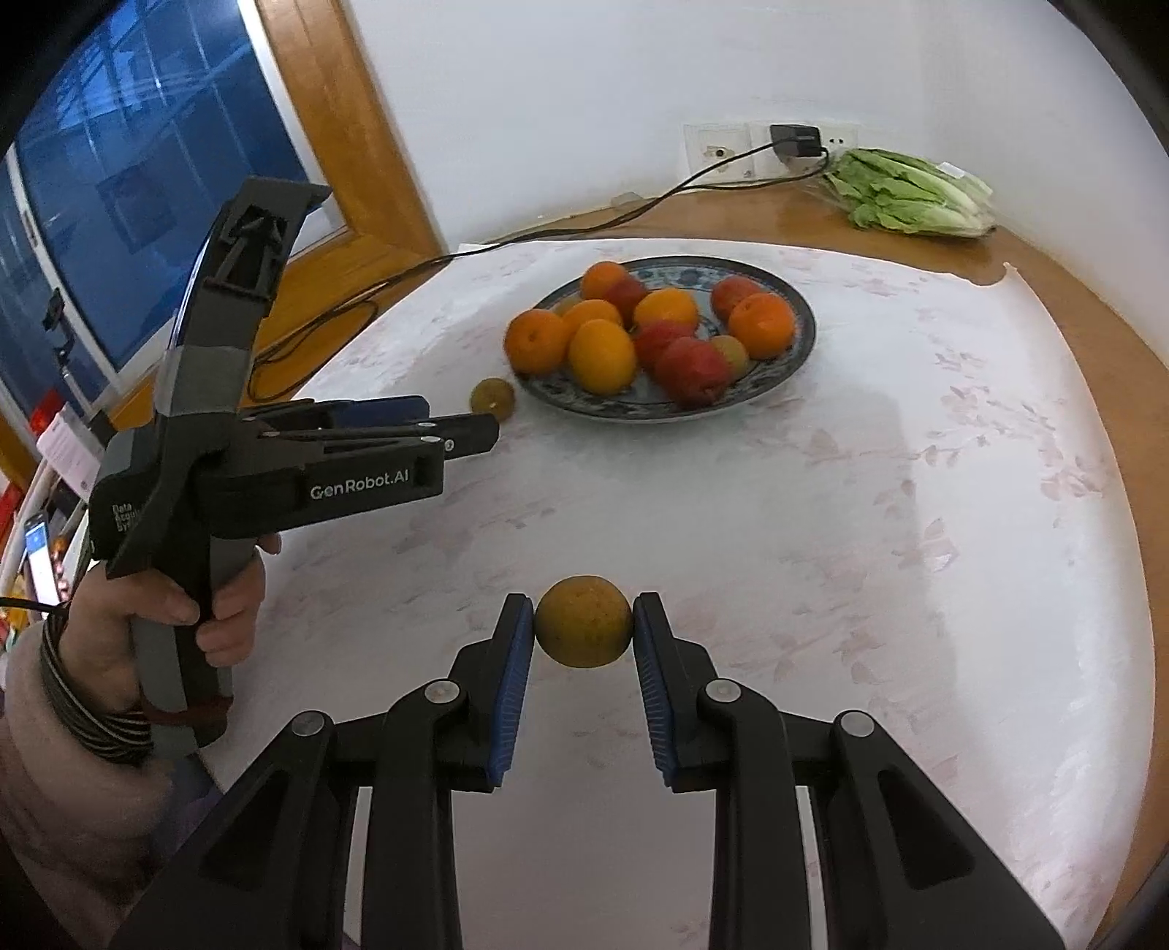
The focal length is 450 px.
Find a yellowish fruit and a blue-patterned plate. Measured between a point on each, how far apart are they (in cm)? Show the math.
Yellowish fruit: at (582, 618), depth ≈ 11.1 cm
Blue-patterned plate: at (643, 403), depth ≈ 21.6 cm
Difference in the image plane ≈ 8.0 cm
Depth difference = 21.6 - 11.1 = 10.5 cm
Straight-line distance = √(difference in the image plane² + depth difference²) = √(8.0² + 10.5²) = 13.2 cm
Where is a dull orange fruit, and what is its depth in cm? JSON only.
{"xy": [538, 335], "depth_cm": 21.3}
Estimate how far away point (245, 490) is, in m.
0.096
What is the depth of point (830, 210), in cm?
37.7
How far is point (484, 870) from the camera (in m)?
0.106
